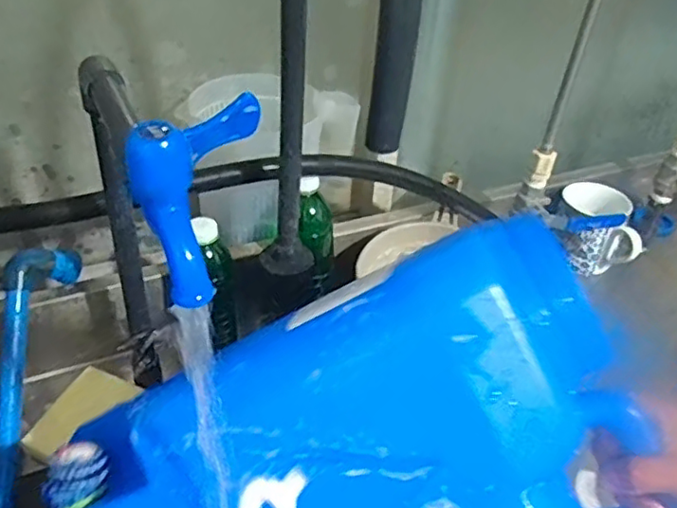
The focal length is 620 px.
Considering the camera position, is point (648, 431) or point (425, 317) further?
point (648, 431)

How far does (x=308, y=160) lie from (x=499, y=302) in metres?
0.333

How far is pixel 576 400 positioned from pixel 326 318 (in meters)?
0.183

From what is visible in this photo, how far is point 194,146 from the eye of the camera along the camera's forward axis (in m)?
0.303

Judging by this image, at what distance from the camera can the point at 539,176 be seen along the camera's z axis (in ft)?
2.367

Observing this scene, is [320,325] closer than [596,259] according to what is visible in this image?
Yes

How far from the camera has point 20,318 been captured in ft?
1.939

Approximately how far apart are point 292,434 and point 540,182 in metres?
0.476

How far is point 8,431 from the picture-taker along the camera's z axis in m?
0.575

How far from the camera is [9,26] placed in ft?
1.964

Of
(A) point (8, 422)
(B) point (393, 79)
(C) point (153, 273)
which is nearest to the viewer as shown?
(B) point (393, 79)

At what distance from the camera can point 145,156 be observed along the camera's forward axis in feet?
0.946

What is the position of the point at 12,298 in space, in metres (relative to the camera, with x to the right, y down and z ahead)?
(-0.311, 0.042, 0.596)

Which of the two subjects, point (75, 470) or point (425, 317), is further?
point (75, 470)

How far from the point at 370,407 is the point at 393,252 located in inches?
15.34

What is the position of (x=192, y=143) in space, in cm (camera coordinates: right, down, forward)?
(-7.1, -5.4, 30.2)

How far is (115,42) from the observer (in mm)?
633

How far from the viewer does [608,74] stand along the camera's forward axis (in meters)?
0.921

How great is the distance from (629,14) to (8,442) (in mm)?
920

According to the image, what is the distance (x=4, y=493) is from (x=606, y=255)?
75.4 centimetres

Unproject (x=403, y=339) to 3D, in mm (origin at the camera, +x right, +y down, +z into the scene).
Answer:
(38, 50, 360)

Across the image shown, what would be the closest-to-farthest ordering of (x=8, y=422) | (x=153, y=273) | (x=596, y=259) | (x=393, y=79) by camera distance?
(x=393, y=79), (x=8, y=422), (x=153, y=273), (x=596, y=259)

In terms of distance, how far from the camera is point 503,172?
3.143 ft
